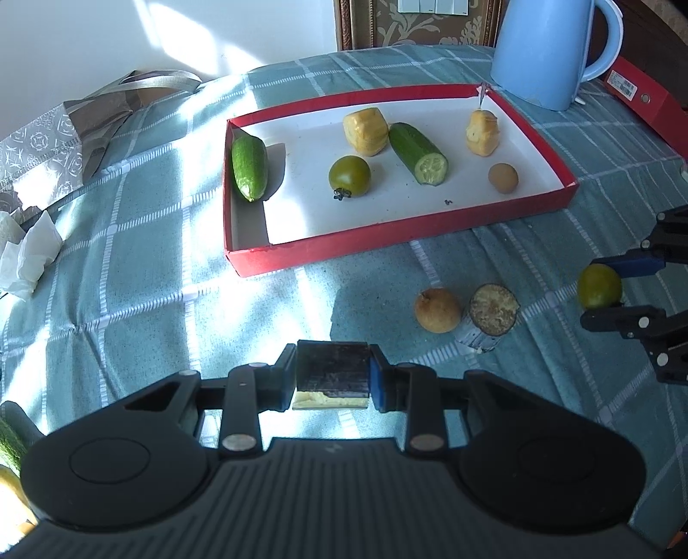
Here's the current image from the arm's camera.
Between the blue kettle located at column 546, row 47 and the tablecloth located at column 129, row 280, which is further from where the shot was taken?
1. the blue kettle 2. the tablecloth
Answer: 1
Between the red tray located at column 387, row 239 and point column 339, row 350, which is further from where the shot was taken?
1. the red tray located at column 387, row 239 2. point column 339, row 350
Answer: 1
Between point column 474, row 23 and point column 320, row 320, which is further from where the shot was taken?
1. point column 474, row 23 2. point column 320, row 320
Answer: 1
